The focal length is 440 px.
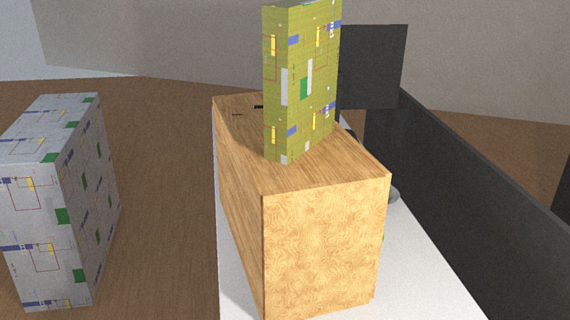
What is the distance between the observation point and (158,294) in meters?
2.244

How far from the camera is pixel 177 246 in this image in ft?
8.472

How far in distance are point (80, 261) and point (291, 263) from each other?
155.5 centimetres

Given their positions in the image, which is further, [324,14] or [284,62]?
[324,14]

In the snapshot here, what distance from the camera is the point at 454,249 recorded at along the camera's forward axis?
1.420m

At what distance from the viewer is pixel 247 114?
3.555 ft

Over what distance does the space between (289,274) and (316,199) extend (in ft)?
0.568

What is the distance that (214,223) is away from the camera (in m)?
2.783

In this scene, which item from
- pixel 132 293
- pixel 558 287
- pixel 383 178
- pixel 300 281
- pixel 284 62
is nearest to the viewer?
pixel 284 62

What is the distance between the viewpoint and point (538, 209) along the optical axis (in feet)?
3.374

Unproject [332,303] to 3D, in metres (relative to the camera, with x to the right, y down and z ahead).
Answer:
(0.101, 0.306, 0.937)

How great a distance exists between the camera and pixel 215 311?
214.8 cm

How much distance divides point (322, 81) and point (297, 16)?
17.7cm

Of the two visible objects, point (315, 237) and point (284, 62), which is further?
point (315, 237)

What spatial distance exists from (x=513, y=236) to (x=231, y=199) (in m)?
0.726

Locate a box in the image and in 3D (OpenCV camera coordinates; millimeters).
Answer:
(299,75), at (26, -155, 802)

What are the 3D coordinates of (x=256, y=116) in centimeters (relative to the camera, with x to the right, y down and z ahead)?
(-7.1, -10.7, 107.3)

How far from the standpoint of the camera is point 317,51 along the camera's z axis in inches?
32.89
